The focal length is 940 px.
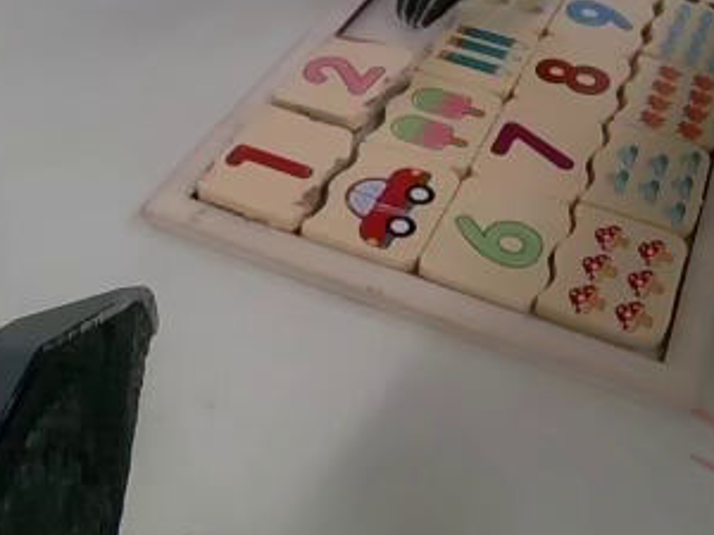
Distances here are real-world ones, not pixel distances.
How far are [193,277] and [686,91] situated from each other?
149 millimetres

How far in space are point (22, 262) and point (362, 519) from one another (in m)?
0.097

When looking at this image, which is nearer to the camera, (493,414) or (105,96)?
(493,414)

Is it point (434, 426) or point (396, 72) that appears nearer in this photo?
point (434, 426)

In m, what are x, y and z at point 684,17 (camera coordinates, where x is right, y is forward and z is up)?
(0.104, 0.288, 0.079)

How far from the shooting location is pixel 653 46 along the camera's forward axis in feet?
0.903

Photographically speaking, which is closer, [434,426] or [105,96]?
[434,426]

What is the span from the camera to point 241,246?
0.706 ft

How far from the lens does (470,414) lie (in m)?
0.187

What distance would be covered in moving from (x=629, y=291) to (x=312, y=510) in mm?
86

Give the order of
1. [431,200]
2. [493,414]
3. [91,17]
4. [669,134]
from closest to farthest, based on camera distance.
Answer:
1. [493,414]
2. [431,200]
3. [669,134]
4. [91,17]

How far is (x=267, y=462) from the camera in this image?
178 mm

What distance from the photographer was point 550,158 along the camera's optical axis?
237 mm

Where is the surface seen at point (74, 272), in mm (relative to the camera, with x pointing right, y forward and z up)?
(-62, 209, -1)

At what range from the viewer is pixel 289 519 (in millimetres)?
170

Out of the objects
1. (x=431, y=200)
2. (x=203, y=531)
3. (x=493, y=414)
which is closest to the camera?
(x=203, y=531)

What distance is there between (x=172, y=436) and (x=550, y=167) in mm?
115

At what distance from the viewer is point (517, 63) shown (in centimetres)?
26.6

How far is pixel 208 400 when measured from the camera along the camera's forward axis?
0.614 feet

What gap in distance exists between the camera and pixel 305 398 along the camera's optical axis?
0.189 meters

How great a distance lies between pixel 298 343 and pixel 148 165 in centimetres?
6.9

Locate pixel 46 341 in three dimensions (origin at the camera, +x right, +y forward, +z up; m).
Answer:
(-0.025, 0.077, -0.006)

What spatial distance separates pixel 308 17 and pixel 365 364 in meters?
0.134
